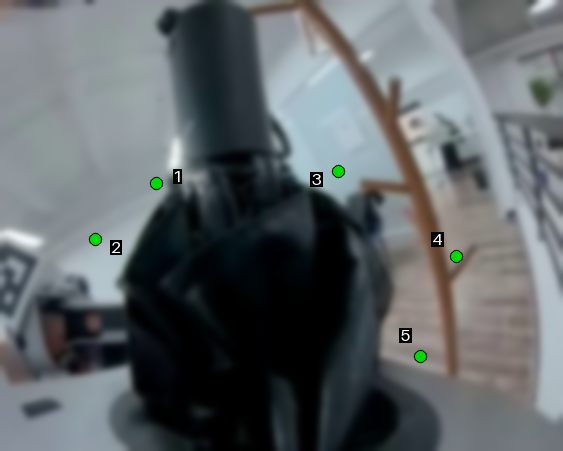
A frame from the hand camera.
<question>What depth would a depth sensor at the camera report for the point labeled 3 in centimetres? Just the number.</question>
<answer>287</answer>
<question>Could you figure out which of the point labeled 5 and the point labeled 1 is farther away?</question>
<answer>point labeled 1</answer>
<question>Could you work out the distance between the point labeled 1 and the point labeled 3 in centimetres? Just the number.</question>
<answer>406</answer>
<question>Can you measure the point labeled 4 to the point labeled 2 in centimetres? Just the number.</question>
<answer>631</answer>
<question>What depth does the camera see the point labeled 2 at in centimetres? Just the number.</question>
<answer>363</answer>
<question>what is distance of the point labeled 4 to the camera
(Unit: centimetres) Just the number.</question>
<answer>156</answer>
